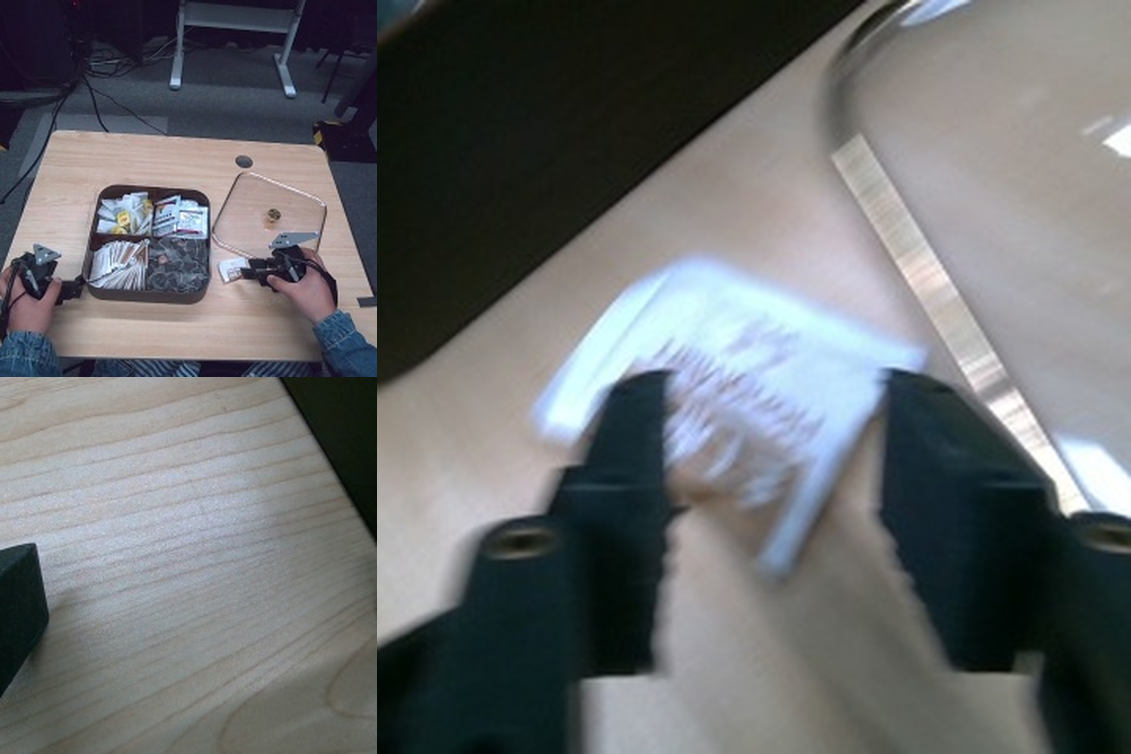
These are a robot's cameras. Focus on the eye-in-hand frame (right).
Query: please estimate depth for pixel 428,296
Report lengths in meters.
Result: I'd estimate 0.145 m.
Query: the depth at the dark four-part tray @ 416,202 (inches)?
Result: Somewhere near 5.1 in.
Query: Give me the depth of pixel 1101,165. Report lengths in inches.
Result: The depth is 5.8 in.
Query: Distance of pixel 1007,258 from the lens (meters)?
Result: Looks like 0.142 m.
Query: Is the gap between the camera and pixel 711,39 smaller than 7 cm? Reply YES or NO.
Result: NO
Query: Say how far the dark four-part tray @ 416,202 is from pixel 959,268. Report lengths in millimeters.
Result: It comes to 109 mm.
